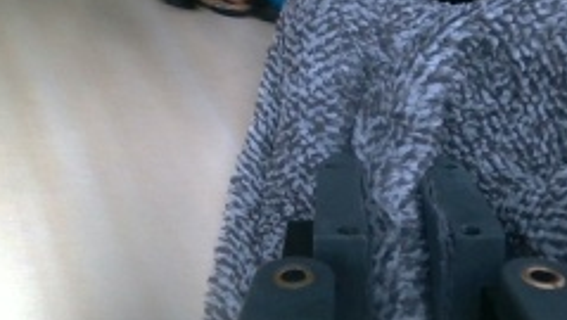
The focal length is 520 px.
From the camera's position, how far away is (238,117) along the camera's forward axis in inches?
5.71

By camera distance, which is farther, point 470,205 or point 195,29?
point 195,29

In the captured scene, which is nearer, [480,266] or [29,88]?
[480,266]

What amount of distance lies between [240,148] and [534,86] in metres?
0.073

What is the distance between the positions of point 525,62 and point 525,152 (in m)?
0.017

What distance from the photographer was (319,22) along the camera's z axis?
120 millimetres

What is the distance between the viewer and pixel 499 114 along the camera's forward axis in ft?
0.308

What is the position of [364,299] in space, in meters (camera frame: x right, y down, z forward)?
(0.012, 0.021, 0.078)

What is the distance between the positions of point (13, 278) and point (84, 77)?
5.8cm

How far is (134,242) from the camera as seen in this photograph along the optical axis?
13.4cm

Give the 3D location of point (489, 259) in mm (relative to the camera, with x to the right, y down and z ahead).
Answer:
(30, 15, 72)

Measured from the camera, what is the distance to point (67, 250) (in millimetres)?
136

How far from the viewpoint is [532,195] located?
8.6cm

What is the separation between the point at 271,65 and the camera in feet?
0.430

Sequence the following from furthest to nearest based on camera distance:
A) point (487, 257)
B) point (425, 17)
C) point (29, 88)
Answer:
point (29, 88)
point (425, 17)
point (487, 257)

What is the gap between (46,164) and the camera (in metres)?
0.146

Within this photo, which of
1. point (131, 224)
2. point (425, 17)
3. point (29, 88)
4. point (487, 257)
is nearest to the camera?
point (487, 257)

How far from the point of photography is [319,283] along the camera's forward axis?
0.069 meters

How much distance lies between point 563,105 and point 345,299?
0.174 ft

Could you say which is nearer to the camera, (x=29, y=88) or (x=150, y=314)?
(x=150, y=314)

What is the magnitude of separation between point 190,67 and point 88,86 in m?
0.029

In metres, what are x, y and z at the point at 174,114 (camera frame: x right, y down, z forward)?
(-0.030, -0.013, 0.148)

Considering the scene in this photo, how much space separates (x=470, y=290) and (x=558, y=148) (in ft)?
0.111
